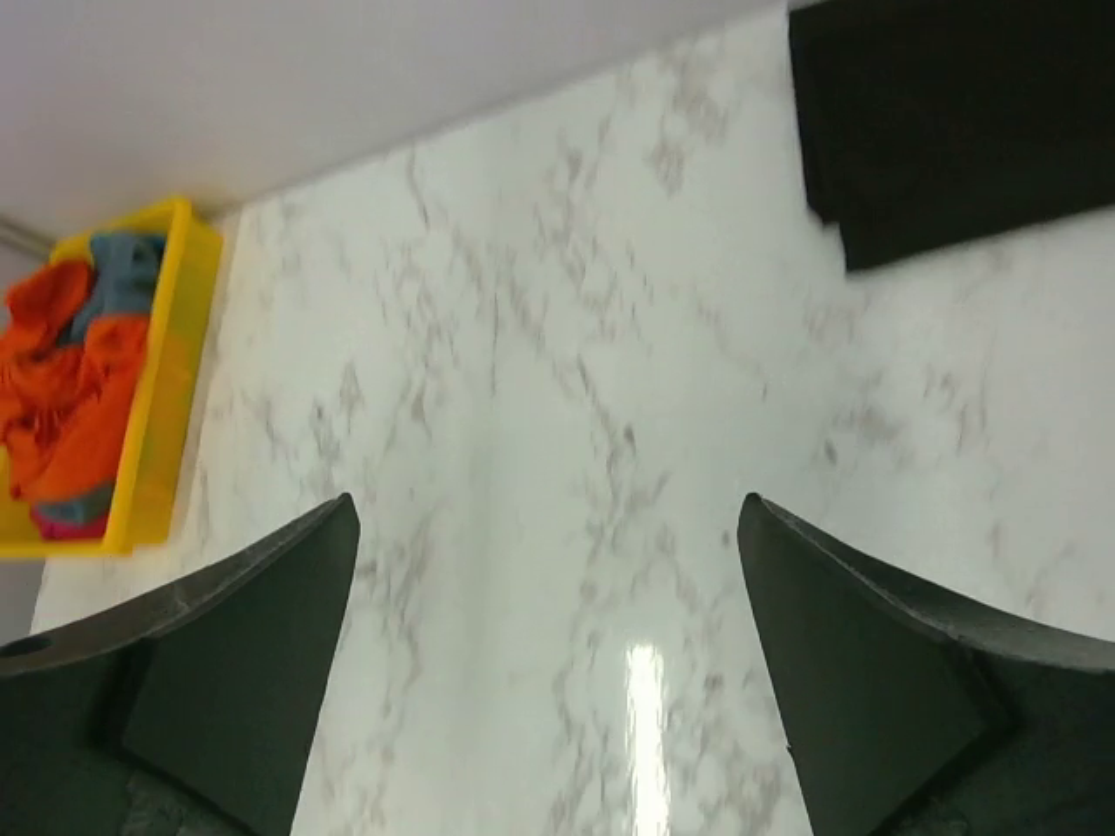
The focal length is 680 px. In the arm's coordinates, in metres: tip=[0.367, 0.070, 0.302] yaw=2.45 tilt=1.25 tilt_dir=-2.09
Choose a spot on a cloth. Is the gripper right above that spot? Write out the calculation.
Cloth: pixel (959, 117)
Going straight down, the gripper lands at: (783, 603)
Error right in the picture ≈ 0.140 m
Error up in the picture ≈ 0.279 m
Picture right, in the arm's axes = (cos(yaw), sin(yaw)) = (cos(2.45), sin(2.45)) = (-0.770, 0.638)
Picture up, in the arm's axes = (-sin(yaw), cos(yaw)) = (-0.638, -0.770)
Move = error right · picture right + error up · picture up = 0.140 · (-0.770, 0.638) + 0.279 · (-0.638, -0.770) = (-0.286, -0.126) m
New position = tip + move = (0.367, 0.070) + (-0.286, -0.126) = (0.081, -0.056) m
Distance to move = √((-0.286)² + (-0.126)²) = 0.313 m
Lined up (within 0.02 m)? 0.313 ≥ 0.02, so no
